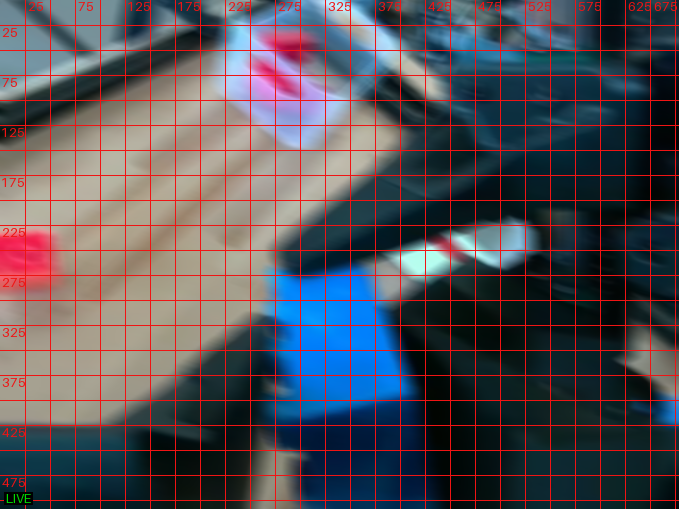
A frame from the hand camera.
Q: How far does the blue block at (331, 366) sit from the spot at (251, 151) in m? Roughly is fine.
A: 0.39 meters.
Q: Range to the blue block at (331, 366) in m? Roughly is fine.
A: 0.09 meters.
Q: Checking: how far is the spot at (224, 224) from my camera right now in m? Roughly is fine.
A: 0.39 meters.
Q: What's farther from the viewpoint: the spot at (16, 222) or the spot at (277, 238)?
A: The spot at (277, 238).
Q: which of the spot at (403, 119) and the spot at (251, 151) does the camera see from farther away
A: The spot at (403, 119).
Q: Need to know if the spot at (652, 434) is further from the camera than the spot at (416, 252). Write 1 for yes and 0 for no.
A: 0
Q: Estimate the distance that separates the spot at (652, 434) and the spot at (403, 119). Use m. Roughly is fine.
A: 0.60 meters.
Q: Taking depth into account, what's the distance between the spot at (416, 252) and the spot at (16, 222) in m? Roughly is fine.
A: 0.33 meters.
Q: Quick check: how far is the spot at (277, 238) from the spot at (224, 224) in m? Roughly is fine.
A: 0.05 meters.
